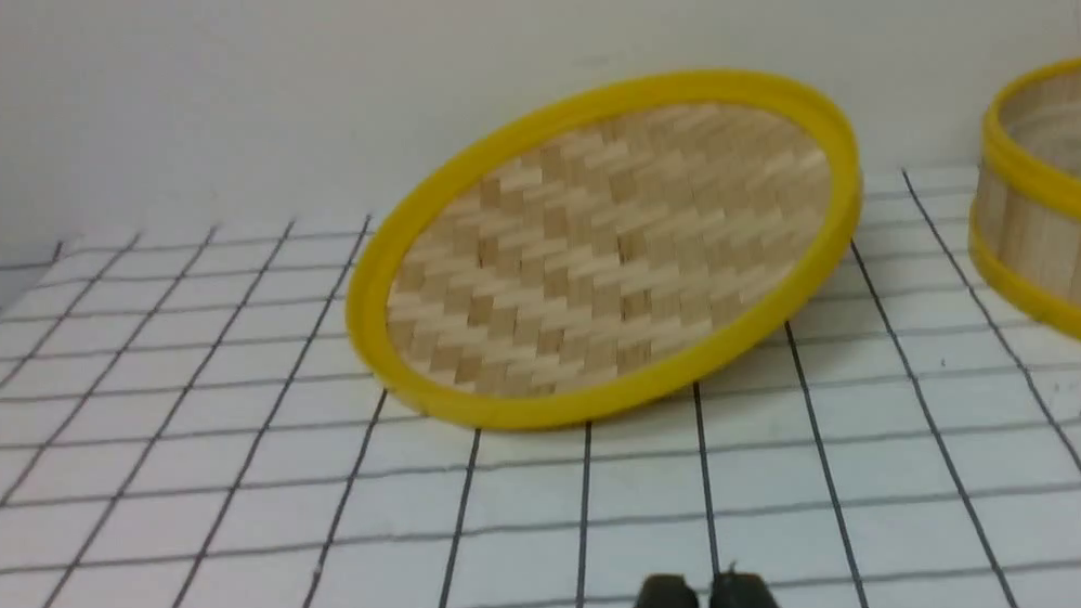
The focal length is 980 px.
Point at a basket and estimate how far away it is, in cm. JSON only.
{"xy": [627, 234], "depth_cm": 51.2}
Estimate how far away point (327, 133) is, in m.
0.588
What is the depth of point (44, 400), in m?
0.463
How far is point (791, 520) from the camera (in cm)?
36.2
